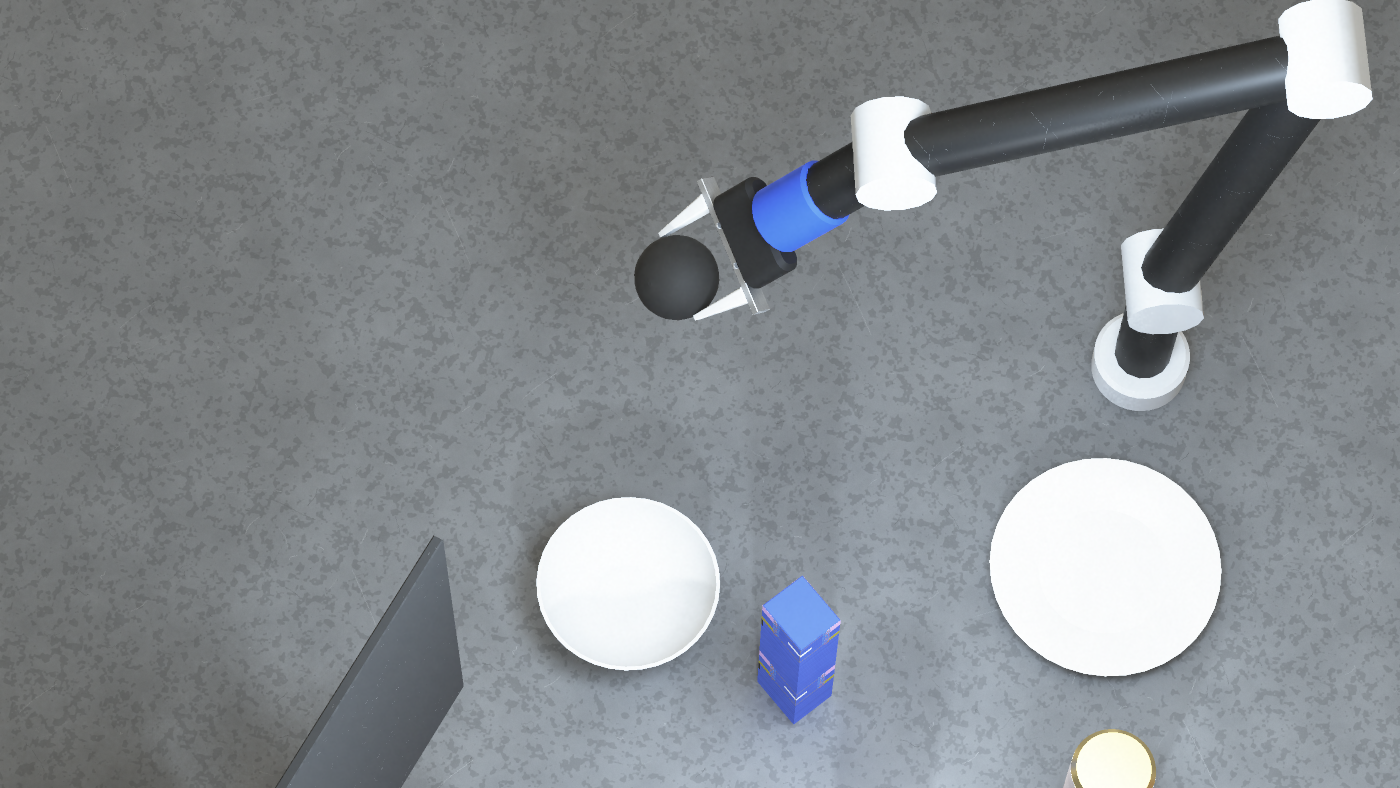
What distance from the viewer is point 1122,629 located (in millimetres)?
3393

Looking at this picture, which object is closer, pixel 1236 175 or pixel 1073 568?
pixel 1236 175

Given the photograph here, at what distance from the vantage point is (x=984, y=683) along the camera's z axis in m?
3.379

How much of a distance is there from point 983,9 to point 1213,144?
0.760 ft

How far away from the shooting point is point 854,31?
3.601 meters

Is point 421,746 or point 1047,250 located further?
point 1047,250

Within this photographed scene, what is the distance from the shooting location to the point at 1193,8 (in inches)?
142.21

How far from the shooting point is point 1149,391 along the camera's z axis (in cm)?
343.9

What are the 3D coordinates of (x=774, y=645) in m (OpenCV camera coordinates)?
(0.058, 0.196, 3.252)

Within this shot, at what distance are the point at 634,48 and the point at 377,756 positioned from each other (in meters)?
0.787

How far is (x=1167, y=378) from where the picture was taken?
135.56 inches

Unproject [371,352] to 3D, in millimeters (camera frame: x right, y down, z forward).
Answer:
(-274, -35, 3484)

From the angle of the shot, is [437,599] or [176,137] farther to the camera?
[176,137]

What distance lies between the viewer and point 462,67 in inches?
141.12

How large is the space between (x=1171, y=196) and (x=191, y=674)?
3.010 ft

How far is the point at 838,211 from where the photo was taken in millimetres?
3142

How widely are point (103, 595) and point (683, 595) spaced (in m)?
0.472
